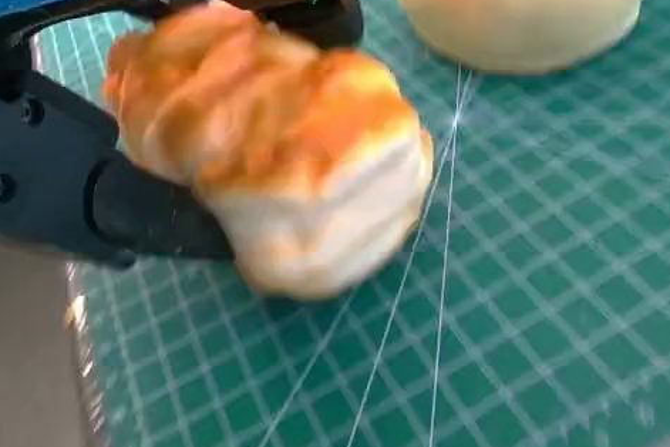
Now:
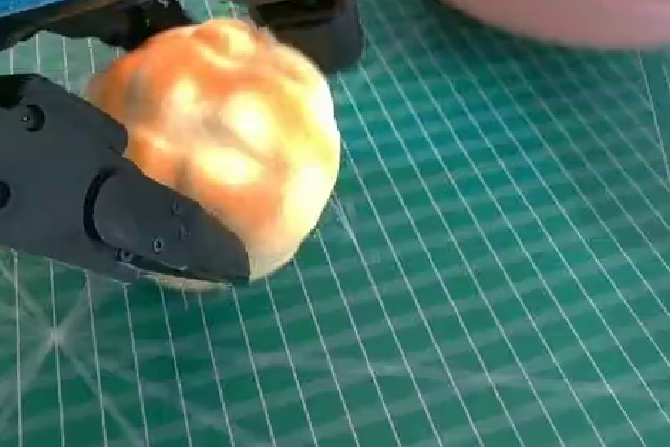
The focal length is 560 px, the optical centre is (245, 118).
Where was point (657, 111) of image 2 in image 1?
out of view
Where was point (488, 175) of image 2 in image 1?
out of view
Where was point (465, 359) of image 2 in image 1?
out of view
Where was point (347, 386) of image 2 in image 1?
out of view
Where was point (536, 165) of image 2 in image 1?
out of view
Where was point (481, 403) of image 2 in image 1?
out of view
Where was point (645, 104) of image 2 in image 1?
out of view
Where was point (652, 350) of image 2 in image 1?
out of view
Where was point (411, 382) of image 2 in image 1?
out of view
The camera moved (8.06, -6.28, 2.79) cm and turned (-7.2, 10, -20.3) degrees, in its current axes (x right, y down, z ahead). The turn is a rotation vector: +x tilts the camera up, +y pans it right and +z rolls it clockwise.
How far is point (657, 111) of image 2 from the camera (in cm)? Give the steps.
In image 1: out of view, so can't triangulate
Estimated depth: about 20.6 cm
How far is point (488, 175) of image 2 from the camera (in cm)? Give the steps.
In image 1: out of view, so can't triangulate
Estimated depth: about 18.5 cm
